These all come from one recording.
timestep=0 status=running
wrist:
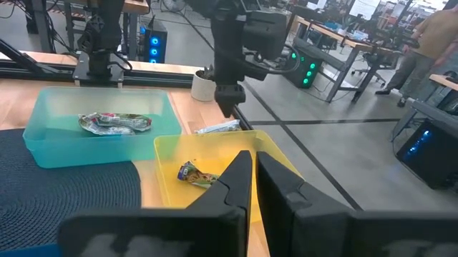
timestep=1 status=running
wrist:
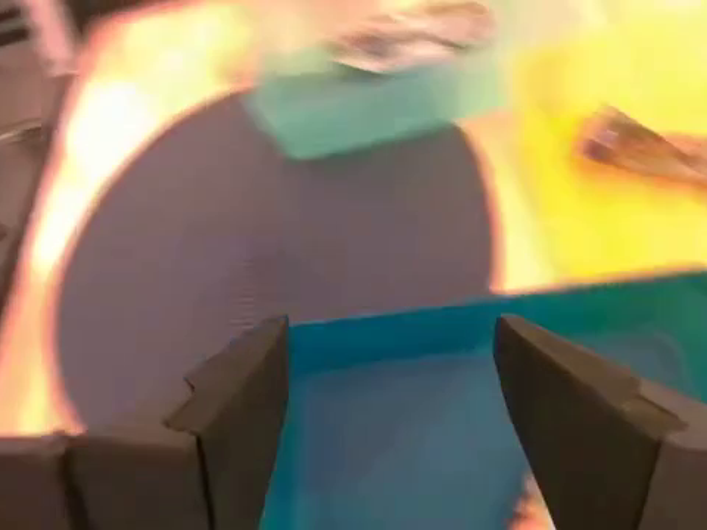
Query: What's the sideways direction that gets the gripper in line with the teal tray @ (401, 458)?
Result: right
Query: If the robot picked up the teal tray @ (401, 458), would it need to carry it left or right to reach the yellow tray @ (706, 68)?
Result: right
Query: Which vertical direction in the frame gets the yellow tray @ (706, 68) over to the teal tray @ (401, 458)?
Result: down
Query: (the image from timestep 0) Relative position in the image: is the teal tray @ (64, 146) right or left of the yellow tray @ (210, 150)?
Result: left
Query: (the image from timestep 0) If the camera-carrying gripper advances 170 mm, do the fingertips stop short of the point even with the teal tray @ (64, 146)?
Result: yes
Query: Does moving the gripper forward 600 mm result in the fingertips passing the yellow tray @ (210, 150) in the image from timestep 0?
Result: yes
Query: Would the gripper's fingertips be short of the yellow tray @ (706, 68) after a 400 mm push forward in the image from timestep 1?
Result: no
